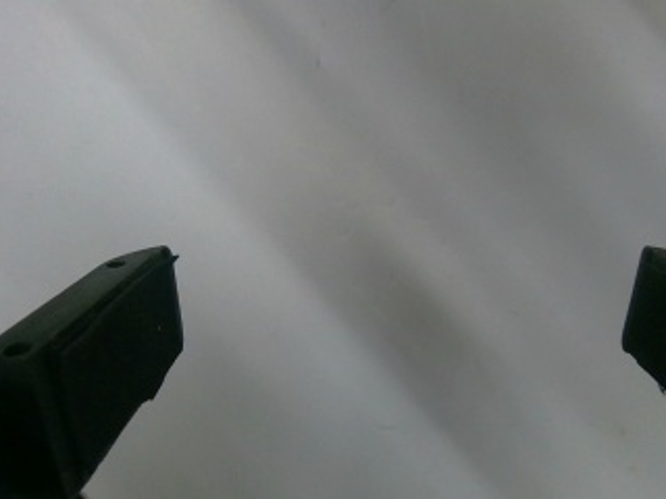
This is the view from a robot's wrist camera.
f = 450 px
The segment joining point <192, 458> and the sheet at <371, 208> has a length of 12.2 centimetres.
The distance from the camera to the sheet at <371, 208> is 16.9 centimetres.
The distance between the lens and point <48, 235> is 18.2 centimetres.
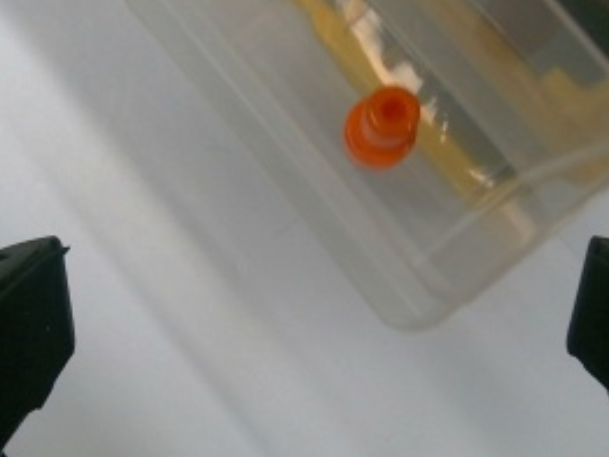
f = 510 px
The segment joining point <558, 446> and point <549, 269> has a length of 10.7 centimetres.
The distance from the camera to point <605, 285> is 8.5 centimetres.
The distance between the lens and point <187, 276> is 31.1 centimetres.
